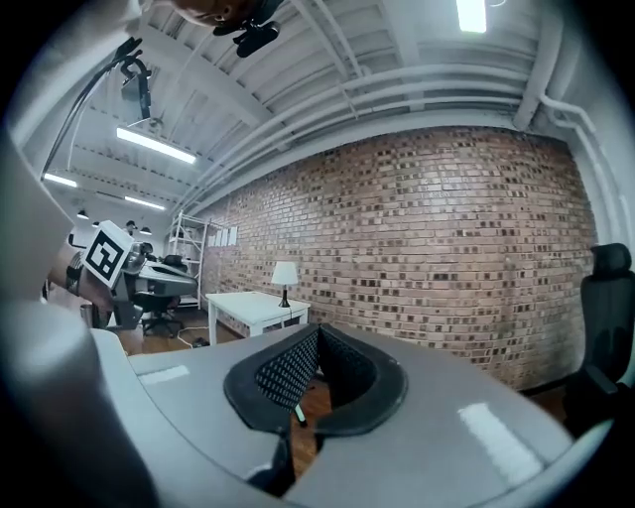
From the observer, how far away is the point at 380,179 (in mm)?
1168

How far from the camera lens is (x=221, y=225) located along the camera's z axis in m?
2.418

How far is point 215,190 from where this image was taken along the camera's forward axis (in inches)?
113.69

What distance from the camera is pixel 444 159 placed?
90.9 centimetres

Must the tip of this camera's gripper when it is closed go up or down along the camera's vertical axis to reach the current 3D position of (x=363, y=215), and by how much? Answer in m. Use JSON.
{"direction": "up", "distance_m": 0.339}

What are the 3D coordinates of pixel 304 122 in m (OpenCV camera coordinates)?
(-0.165, -1.302, 1.251)

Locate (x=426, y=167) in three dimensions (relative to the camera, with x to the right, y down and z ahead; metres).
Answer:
(0.867, -0.682, 0.986)

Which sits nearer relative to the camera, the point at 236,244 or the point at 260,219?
the point at 260,219

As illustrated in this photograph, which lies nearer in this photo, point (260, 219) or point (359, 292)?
point (359, 292)

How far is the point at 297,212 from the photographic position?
1.554 metres

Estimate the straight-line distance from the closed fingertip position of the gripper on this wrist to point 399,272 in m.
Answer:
1.080

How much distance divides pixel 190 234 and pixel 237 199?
1.757 meters

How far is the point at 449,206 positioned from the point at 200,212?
4747 millimetres

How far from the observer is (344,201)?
1302mm

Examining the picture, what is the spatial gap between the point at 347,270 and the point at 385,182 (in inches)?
31.93

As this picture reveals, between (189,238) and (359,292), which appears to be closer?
(359,292)

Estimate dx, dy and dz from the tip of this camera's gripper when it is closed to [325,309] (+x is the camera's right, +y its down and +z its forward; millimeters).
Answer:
(55, 456, 1136)

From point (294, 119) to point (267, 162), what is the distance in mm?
724

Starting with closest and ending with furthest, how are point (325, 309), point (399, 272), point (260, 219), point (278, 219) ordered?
1. point (399, 272)
2. point (325, 309)
3. point (278, 219)
4. point (260, 219)

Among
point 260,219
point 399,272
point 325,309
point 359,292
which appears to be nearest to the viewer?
point 399,272

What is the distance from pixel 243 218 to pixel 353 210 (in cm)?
164.3

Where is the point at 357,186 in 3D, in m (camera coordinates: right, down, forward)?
(0.334, -0.575, 1.261)

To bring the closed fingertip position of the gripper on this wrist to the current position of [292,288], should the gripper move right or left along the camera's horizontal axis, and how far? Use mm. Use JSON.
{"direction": "left", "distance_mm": 272}

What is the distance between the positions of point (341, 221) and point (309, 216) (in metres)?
0.359

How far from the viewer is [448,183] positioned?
0.889 m

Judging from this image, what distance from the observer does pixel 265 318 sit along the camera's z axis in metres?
0.869

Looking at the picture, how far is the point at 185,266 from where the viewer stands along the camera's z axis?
1867 millimetres
